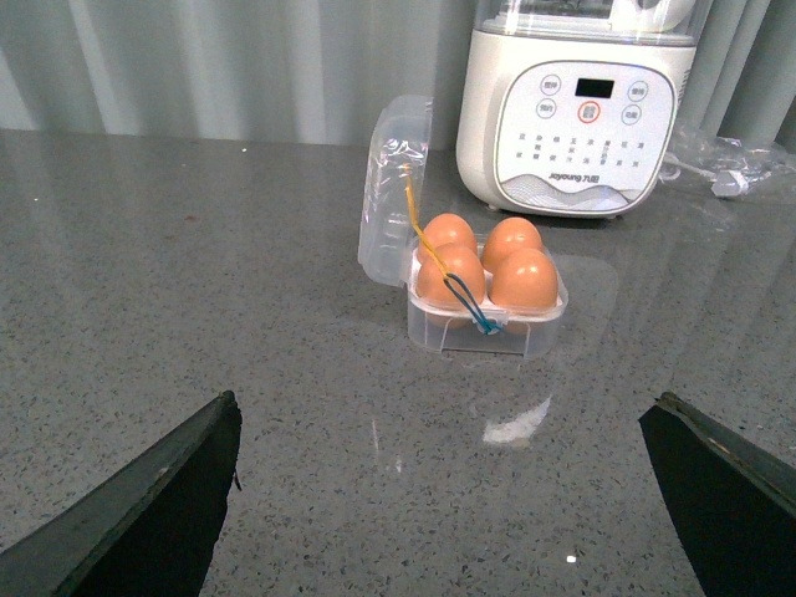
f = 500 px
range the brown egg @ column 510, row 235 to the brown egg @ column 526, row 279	33 mm
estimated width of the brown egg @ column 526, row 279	37 mm
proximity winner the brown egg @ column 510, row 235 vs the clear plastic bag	the brown egg
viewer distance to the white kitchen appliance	430 mm
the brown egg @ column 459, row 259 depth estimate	295 mm
